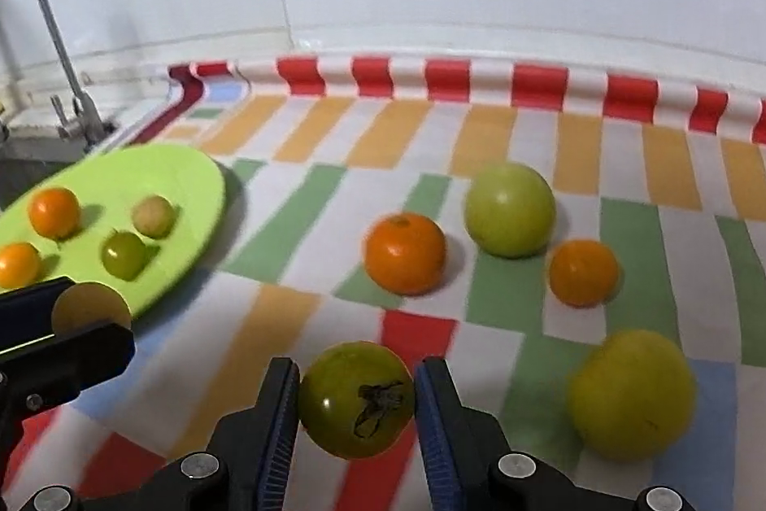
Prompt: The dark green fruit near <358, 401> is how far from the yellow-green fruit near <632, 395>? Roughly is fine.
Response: 4 in

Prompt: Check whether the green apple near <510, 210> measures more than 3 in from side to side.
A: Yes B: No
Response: B

